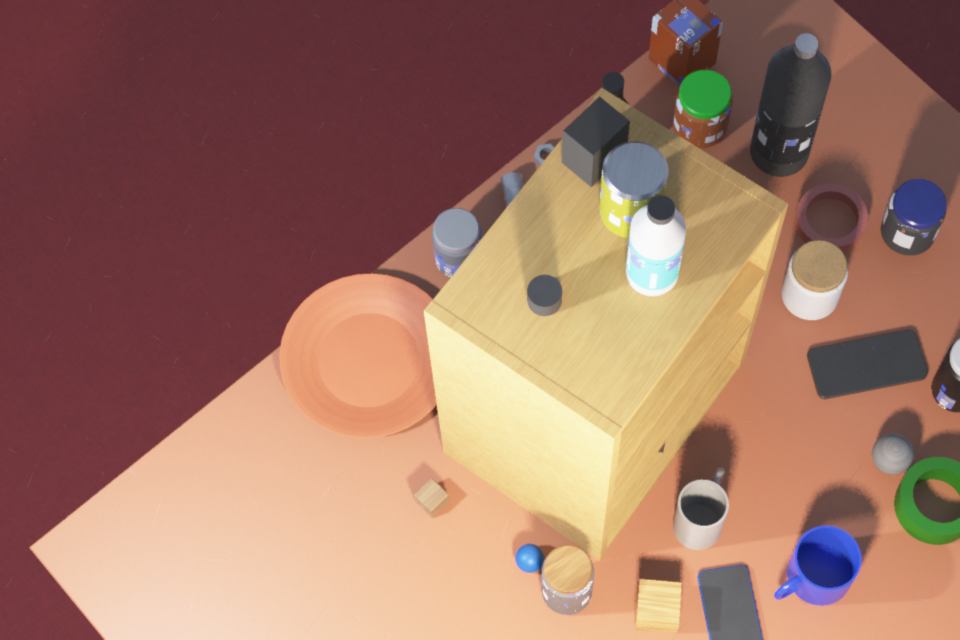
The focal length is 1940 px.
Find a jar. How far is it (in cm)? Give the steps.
Pixel: (454, 238)
Edges: (435, 258), (471, 213)
Size in the image = √((471 − 435)² + (258 − 213)²) = 58 px
True size ≈ 8.1 cm
Depth = focal length × true size ÷ size in the image = 1940 × 8.1 ÷ 58 = 270.9 cm
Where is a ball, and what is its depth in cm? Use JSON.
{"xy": [529, 558], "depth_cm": 261.3}
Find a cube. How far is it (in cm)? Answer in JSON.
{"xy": [431, 498], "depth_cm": 265.4}
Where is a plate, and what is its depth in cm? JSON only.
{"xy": [360, 356], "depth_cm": 276.8}
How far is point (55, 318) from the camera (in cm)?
352.1
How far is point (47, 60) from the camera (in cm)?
372.4
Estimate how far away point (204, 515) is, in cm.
268.9
